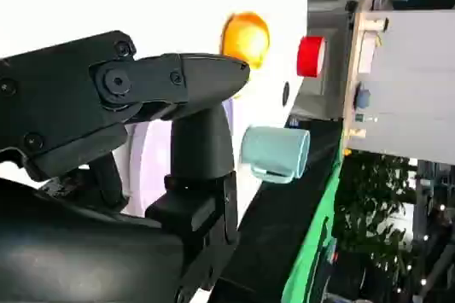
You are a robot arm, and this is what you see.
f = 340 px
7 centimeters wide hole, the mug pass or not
no
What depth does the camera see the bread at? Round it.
39 centimeters
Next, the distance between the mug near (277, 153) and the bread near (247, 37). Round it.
20 centimeters
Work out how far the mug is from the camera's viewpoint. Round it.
52 centimeters
